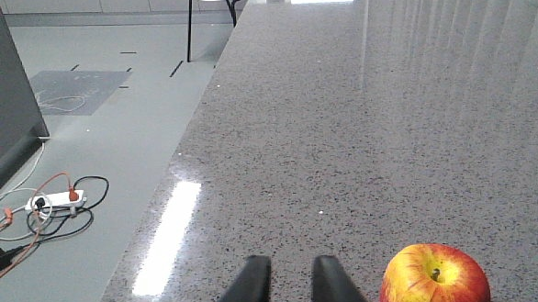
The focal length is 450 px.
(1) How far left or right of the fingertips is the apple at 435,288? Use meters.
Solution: 0.094m right
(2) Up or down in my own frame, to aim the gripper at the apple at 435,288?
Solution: down
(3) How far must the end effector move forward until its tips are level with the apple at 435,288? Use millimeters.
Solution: 145mm
